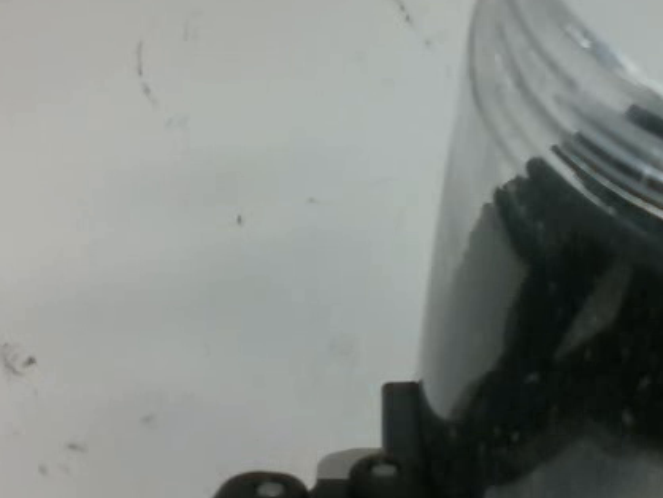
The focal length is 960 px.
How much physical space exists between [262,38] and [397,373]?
0.172 m

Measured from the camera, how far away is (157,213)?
38.6 cm

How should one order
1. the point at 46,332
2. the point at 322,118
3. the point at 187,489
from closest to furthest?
the point at 187,489, the point at 46,332, the point at 322,118

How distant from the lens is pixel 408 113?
39.5 centimetres

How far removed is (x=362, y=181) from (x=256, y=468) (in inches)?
4.76

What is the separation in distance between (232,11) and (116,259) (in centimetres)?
13.2

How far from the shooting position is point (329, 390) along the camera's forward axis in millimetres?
337

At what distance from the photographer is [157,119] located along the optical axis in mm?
410

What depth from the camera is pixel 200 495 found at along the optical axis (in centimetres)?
32.5

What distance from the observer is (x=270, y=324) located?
1.161 ft

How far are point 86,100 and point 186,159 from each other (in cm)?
5.7

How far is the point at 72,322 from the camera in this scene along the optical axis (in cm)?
36.5

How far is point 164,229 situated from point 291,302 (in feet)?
0.204

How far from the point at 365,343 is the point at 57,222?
13.5 cm

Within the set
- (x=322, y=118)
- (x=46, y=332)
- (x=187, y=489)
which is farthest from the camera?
(x=322, y=118)

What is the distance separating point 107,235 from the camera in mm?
383

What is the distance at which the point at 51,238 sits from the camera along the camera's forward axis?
386 mm

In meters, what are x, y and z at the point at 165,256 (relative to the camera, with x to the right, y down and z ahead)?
(-0.064, 0.003, 0.375)

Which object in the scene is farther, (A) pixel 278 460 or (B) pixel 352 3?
(B) pixel 352 3

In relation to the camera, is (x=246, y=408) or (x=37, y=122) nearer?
(x=246, y=408)

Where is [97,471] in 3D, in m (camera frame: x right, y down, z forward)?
(-0.079, 0.076, 0.334)

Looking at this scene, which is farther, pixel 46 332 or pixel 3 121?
pixel 3 121

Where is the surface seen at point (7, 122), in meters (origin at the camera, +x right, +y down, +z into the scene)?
(-0.137, -0.053, 0.420)
